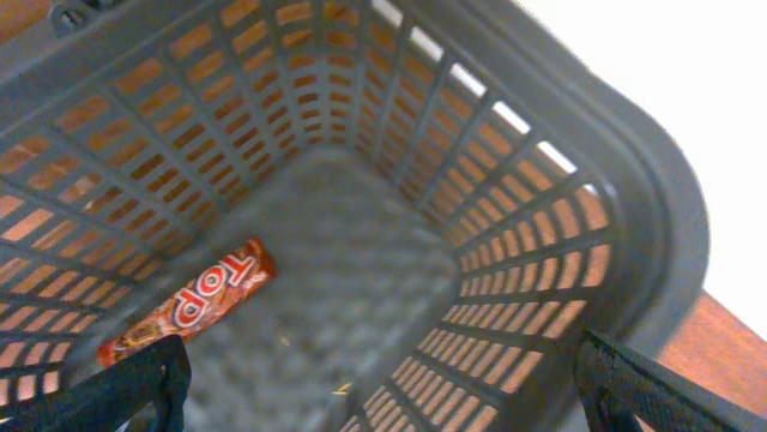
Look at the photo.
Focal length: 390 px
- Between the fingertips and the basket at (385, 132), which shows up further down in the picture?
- The fingertips.
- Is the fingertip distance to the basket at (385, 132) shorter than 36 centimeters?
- Yes.
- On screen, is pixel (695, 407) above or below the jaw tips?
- Below.
